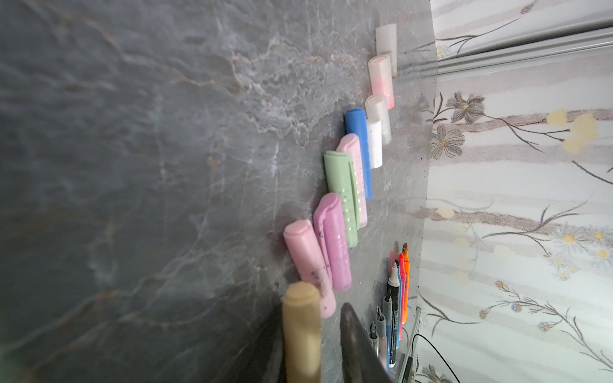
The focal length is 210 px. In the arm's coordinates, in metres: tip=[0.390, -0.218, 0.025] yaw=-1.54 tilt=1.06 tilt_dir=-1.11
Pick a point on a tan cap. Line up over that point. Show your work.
Tan cap: at (301, 331)
Going straight down, the gripper lands at: (291, 302)
Gap right in the image ≈ -0.022 m, ignoring height (the point only appears right of the landing spot because of the viewpoint)
Gap up in the image ≈ 0.009 m, ignoring height (the point only appears below the landing spot because of the viewpoint)
Image right, in the arm's axes = (cos(yaw), sin(yaw)) = (cos(-1.54), sin(-1.54)) = (0.031, -1.000)
Image up, in the arm's axes = (-sin(yaw), cos(yaw)) = (1.000, 0.031)
Move = gap right × image right + gap up × image up = -0.022 × (0.031, -1.000) + 0.009 × (1.000, 0.031) = (0.008, 0.022) m
Goal = tip + move = (0.390, -0.218) + (0.008, 0.022) = (0.398, -0.196) m
Length of the move = √(0.008² + 0.022²) = 0.023 m
Lined up already (within 0.02 m)? 0.023 ≥ 0.02, so no
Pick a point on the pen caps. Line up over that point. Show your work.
Pen caps: at (331, 238)
Going straight down, the gripper lands at: (291, 302)
Gap right in the image ≈ 0.024 m
Gap up in the image ≈ 0.023 m
Image right, in the arm's axes = (cos(yaw), sin(yaw)) = (cos(-1.54), sin(-1.54)) = (0.031, -1.000)
Image up, in the arm's axes = (-sin(yaw), cos(yaw)) = (1.000, 0.031)
Move = gap right × image right + gap up × image up = 0.024 × (0.031, -1.000) + 0.023 × (1.000, 0.031) = (0.024, -0.023) m
Goal = tip + move = (0.390, -0.218) + (0.024, -0.023) = (0.414, -0.241) m
Length of the move = √(0.024² + (-0.023)²) = 0.033 m
Lined up already (within 0.02 m)? 0.033 ≥ 0.02, so no
